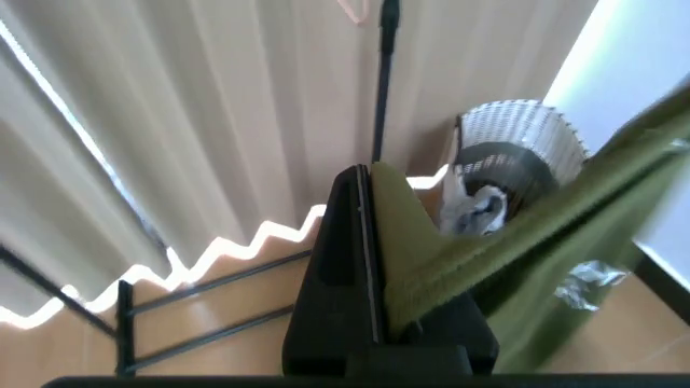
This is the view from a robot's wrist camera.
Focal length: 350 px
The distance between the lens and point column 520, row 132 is 41 inches.
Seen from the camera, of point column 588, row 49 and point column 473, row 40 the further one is point column 588, row 49.
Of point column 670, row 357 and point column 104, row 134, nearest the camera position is point column 104, row 134.
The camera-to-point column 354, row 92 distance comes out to 36 inches.
